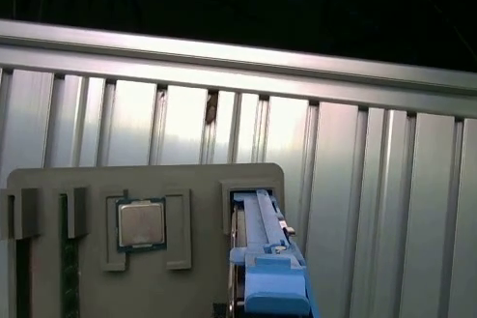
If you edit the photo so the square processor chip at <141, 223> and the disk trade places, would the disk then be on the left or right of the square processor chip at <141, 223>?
left
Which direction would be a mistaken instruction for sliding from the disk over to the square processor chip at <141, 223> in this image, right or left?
right
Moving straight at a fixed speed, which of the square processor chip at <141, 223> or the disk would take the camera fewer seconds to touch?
the disk
